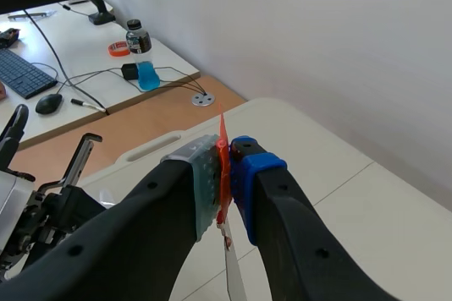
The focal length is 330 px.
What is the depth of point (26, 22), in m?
1.51
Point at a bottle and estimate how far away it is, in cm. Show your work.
Location: (139, 41)
Edge pixels: (133, 19), (151, 90)
Size in pixels = √((151 - 133)² + (90 - 19)²) = 73 px
Actual size ≈ 22.6 cm
Depth = focal length · actual size / size in pixels = 330 · 22.6 / 73 = 102.2 cm
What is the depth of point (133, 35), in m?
0.98
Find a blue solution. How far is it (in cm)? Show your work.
Location: (148, 79)
Edge pixels: (147, 62), (150, 90)
Size in pixels = √((150 - 147)² + (90 - 62)²) = 28 px
Actual size ≈ 9.0 cm
Depth = focal length · actual size / size in pixels = 330 · 9.0 / 28 = 106.1 cm
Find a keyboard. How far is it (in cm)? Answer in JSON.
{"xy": [19, 74], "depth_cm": 115.5}
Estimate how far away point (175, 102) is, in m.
1.06
